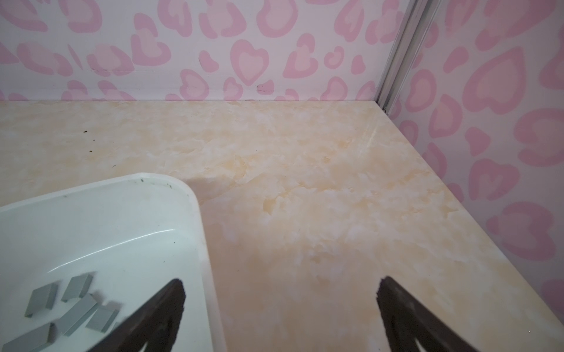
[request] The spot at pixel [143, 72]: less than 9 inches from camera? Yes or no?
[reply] no
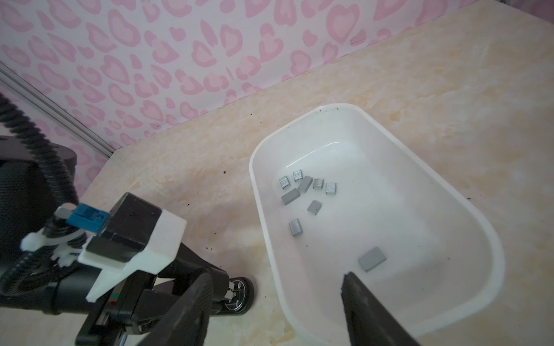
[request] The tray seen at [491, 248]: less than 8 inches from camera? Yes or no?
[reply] yes
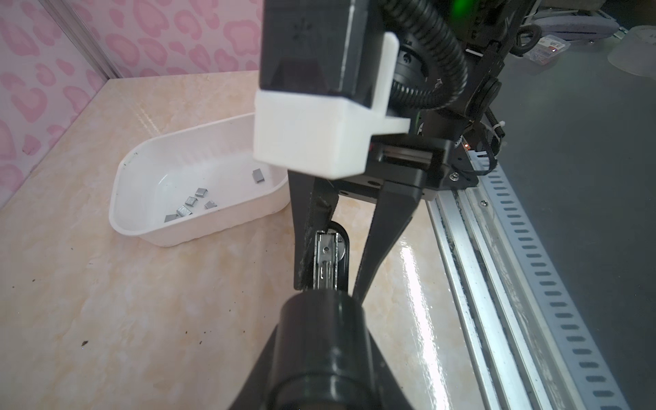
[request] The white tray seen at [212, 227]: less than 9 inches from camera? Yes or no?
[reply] no
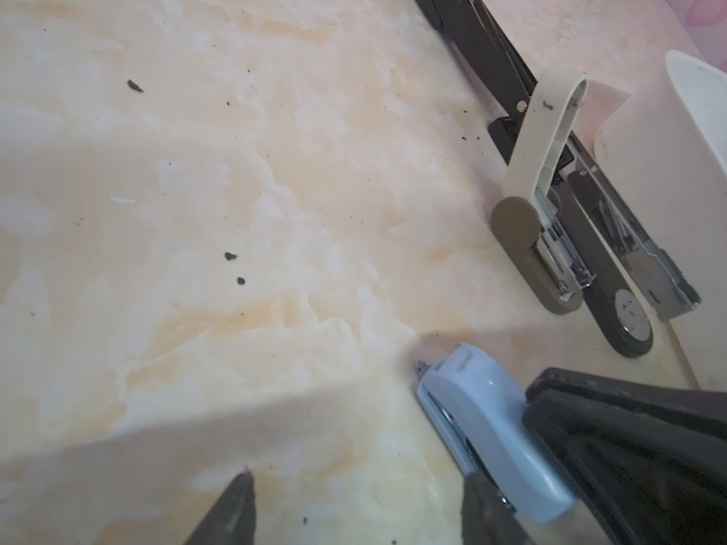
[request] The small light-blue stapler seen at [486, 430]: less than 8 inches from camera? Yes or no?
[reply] yes
